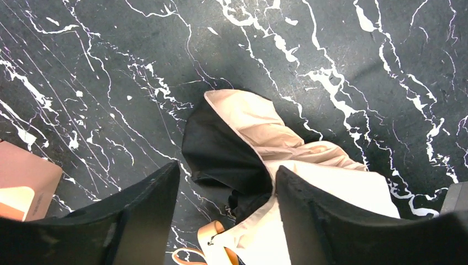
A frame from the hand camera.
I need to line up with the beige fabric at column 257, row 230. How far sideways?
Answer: 0.9 in to the right
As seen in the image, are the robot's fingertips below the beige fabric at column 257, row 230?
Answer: no
